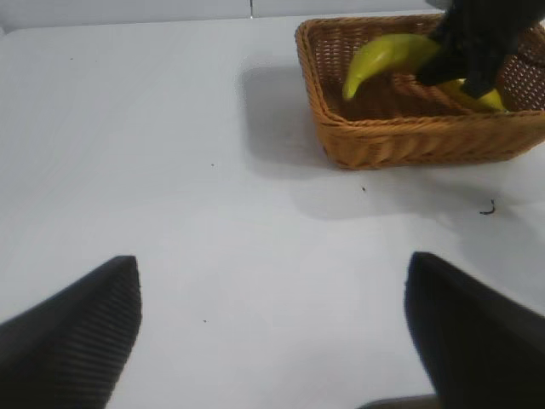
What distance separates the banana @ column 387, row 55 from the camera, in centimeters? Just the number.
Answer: 41.6
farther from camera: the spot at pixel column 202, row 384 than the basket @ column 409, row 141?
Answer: No
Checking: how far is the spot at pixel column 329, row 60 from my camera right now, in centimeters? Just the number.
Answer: 49.5
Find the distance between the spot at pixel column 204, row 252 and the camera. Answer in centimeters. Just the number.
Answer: 37.2
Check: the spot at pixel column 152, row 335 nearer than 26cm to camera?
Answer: No
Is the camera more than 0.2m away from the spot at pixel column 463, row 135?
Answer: Yes
